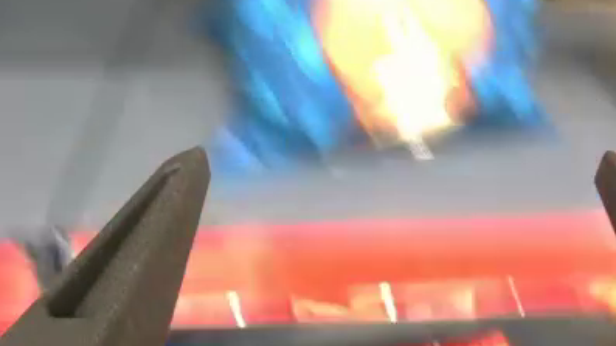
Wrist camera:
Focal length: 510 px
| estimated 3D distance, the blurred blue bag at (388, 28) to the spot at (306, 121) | 58 mm. |
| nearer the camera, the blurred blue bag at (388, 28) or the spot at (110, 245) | The spot at (110, 245). |
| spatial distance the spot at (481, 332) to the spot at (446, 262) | 415 mm. |
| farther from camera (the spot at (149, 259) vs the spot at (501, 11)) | The spot at (501, 11). |
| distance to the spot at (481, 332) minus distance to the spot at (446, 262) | 356 mm. |
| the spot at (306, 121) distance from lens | 245 mm. |
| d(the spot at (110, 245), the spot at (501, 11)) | 219 mm. |
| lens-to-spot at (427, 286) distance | 255 mm. |
